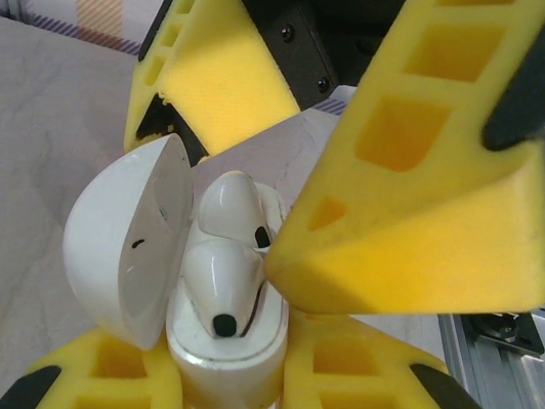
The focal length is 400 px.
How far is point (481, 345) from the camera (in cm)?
36.7
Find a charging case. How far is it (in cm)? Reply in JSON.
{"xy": [130, 226], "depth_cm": 6.0}
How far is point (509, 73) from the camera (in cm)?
4.3
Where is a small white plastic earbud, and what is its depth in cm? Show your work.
Location: (221, 269)
Opposite edges: (223, 239), (223, 336)
Size in pixels = 336 - 239 = 97 px
Actual size ~ 1.6 cm
Depth = focal length * actual size / size in pixels = 400 * 1.6 / 97 = 6.6 cm
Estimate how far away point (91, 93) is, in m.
0.555
